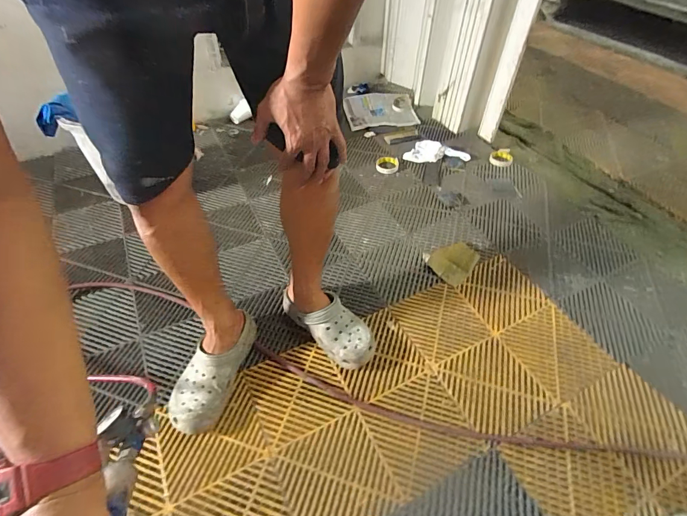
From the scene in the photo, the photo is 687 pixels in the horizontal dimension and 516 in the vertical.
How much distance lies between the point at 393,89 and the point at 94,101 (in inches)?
57.26

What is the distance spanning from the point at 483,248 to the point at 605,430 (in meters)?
0.530

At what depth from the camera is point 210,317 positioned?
0.777 meters

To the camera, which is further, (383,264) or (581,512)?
(383,264)

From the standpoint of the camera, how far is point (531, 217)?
1197mm

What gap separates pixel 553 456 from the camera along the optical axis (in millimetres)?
740

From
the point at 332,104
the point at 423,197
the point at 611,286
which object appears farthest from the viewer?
the point at 423,197

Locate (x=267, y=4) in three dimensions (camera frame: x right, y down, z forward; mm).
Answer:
(-101, -339, 483)

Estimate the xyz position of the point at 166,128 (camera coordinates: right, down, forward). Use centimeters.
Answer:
(-26.7, -19.6, 54.4)

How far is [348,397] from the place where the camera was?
820 mm

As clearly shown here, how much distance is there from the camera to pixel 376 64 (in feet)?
5.650

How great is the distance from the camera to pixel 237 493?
0.695 metres

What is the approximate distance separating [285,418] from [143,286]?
568 millimetres

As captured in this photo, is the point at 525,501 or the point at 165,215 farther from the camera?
the point at 525,501

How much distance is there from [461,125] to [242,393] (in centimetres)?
124.3

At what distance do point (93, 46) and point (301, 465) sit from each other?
77.1 cm

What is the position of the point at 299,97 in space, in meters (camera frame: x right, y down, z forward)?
(-0.064, -0.233, 0.522)

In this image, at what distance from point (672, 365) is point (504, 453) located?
0.504m

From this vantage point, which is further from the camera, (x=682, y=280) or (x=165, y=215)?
(x=682, y=280)

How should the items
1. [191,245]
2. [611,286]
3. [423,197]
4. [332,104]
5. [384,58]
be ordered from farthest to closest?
[384,58]
[423,197]
[611,286]
[191,245]
[332,104]

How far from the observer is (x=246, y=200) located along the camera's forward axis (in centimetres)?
126.4

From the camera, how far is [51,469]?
26.8 cm

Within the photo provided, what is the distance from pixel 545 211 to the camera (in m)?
1.217
